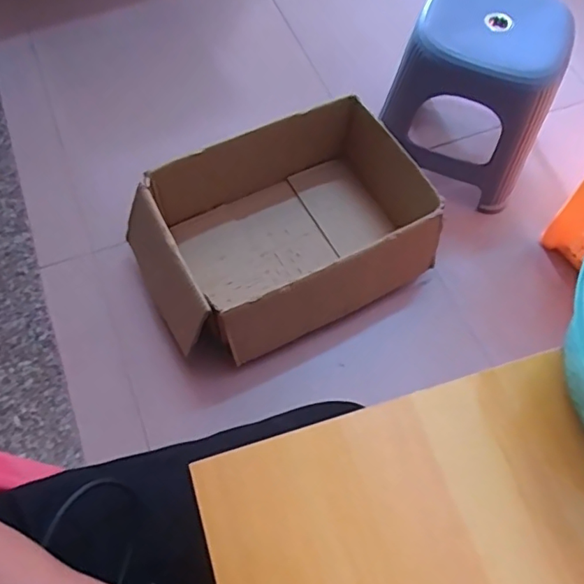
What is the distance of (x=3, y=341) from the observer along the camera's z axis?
0.942 metres

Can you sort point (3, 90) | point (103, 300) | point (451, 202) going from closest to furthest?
point (103, 300) → point (451, 202) → point (3, 90)

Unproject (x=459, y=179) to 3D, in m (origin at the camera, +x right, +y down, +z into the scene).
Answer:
(0.330, -0.223, 1.050)

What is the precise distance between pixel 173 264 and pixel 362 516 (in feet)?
1.871

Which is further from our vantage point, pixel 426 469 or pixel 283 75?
pixel 283 75

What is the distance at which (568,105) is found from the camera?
1259mm

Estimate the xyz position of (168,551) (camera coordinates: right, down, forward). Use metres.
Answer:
(-0.101, 0.213, 0.436)

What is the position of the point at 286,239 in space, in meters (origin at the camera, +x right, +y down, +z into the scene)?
(-0.012, -0.102, 1.033)

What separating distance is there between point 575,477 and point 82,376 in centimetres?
75.9

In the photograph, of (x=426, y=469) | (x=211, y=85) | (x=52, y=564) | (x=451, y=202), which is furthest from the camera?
(x=211, y=85)

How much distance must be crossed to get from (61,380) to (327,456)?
68.0cm

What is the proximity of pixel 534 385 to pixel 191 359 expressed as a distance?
0.586 meters

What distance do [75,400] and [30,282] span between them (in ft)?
0.831

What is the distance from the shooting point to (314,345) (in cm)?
93.2

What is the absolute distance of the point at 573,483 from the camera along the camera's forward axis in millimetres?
383

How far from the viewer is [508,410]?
15.65 inches

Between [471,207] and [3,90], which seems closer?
[471,207]

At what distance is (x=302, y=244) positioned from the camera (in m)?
1.032

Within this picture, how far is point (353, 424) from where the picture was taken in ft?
1.248

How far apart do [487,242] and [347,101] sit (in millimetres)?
397

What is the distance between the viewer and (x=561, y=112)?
4.156ft

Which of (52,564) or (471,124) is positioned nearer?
(52,564)

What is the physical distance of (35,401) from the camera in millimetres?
890
